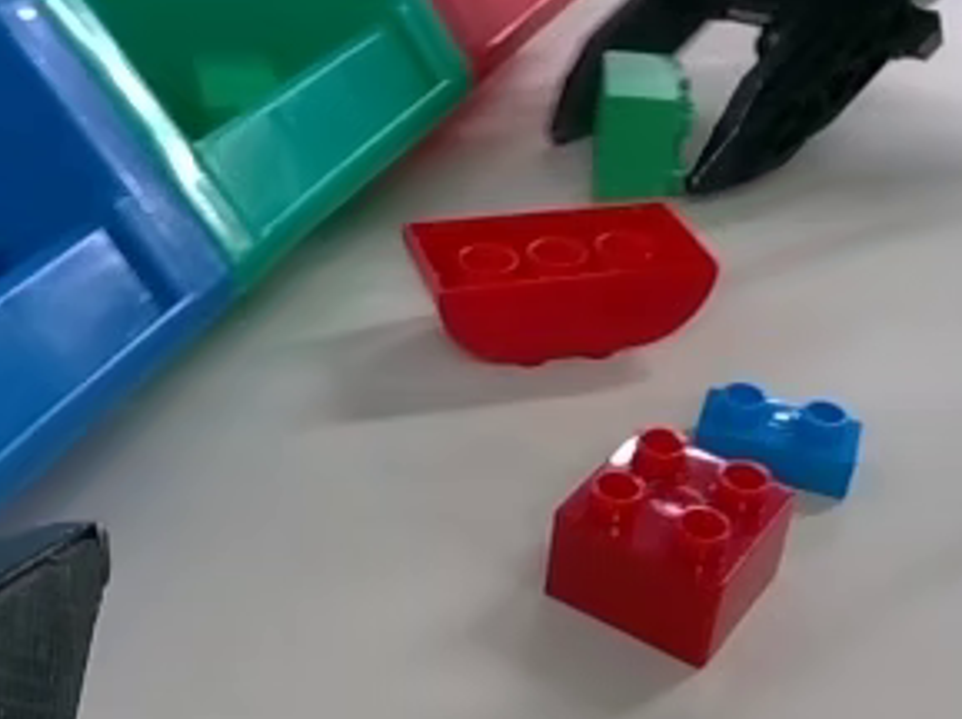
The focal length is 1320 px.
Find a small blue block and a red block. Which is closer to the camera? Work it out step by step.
Small blue block: at (803, 441), depth ~ 25.2 cm
Red block: at (670, 540), depth ~ 21.4 cm
Compare the depths: 21.4 < 25.2
Closer: red block
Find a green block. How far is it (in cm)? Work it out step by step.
Position in the image: (647, 114)
Endpoints: (597, 126), (690, 126)
Size in pixels = 690 - 597 = 93 px
True size ~ 2.4 cm
Depth = focal length * true size / size in pixels = 1320 * 2.4 / 93 = 34.1 cm
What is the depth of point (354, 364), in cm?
28.8
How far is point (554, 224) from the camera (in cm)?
29.4
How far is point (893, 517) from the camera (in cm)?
24.6
